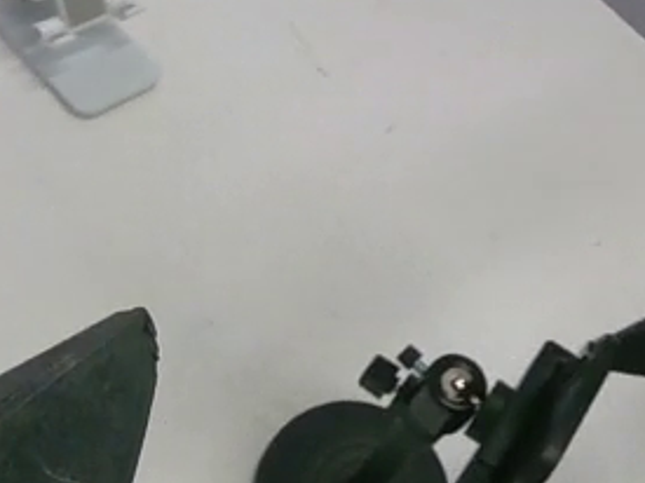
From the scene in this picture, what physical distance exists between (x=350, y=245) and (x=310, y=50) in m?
0.170

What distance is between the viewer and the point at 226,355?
0.552 meters

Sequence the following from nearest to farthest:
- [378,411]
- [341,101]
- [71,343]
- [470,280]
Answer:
[71,343], [378,411], [470,280], [341,101]

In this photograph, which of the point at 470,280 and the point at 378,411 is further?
the point at 470,280

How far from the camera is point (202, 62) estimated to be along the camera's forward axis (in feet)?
2.187

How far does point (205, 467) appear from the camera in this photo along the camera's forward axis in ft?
1.692

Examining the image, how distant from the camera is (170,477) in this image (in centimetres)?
50.9

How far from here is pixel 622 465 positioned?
0.570 m

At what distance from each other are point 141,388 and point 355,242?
0.471 m

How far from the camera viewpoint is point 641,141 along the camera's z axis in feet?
2.383

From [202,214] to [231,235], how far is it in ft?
0.075

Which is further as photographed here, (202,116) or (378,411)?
(202,116)

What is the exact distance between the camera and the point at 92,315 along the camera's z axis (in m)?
0.548

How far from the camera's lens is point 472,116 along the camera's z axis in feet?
2.292

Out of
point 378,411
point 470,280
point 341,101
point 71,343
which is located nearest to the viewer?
point 71,343

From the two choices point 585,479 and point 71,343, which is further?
point 585,479

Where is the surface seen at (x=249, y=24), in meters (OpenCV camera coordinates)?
(-0.053, -0.162, 0.695)

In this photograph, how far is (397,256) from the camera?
615 millimetres

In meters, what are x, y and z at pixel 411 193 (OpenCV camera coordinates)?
(0.064, -0.034, 0.645)

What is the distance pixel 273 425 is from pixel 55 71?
0.276 meters

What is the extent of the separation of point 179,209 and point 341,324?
12.6 centimetres

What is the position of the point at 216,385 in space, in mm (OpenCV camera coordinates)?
(-59, 82, 542)

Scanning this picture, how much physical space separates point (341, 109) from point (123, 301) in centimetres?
21.7
